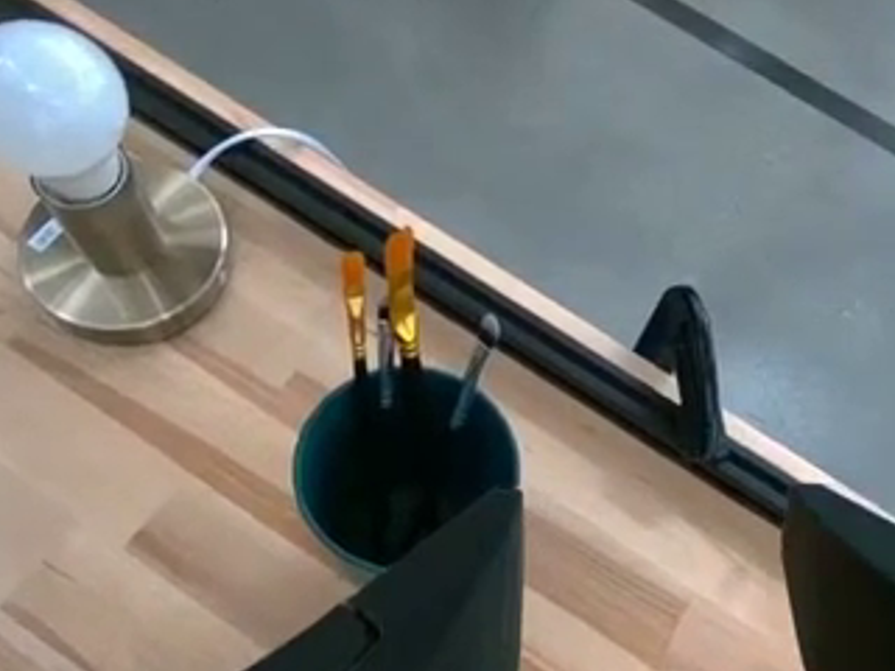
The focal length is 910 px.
Advance the TCP 30 cm along its approach direction: would it remain short of the dark cup?
Answer: No
can u tell if the dark cup is left or right of gripper
Reply in plain English.
Answer: Relative to my fingers, the dark cup is on my left.
